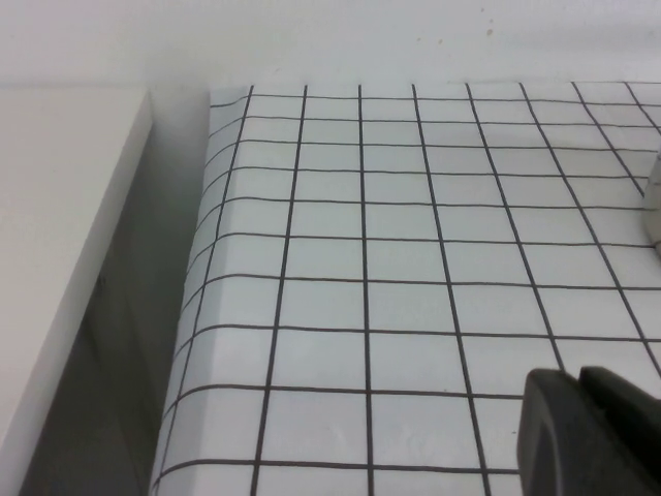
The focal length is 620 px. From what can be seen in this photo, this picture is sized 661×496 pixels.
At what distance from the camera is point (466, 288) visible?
357 millimetres

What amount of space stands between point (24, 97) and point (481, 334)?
0.426 m

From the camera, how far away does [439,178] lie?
44.5 cm

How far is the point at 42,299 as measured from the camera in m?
0.345

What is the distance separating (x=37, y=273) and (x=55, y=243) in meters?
0.028

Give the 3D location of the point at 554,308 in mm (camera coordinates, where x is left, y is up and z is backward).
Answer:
(-126, -29, -347)

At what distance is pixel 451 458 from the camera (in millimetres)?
275

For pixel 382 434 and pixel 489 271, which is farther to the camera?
pixel 489 271

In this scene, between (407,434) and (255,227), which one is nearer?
(407,434)

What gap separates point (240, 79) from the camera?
1.788ft

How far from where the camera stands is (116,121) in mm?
500

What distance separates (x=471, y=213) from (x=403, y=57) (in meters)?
0.195

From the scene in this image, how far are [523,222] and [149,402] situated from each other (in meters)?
0.521

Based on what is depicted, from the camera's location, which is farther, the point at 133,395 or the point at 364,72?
the point at 133,395

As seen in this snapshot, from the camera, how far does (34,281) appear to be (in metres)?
0.355

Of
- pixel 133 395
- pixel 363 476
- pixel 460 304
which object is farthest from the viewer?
pixel 133 395

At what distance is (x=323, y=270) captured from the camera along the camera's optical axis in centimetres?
36.7

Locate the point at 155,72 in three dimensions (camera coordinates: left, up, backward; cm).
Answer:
(14.6, 15.7, -53.7)

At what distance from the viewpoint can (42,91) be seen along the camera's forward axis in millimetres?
536

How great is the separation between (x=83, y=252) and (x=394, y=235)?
19.1cm

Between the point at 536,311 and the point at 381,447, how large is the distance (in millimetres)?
126

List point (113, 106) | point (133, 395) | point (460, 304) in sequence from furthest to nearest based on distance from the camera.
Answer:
point (133, 395) → point (113, 106) → point (460, 304)

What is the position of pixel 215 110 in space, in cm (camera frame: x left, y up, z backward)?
(9.5, 12.5, -53.2)
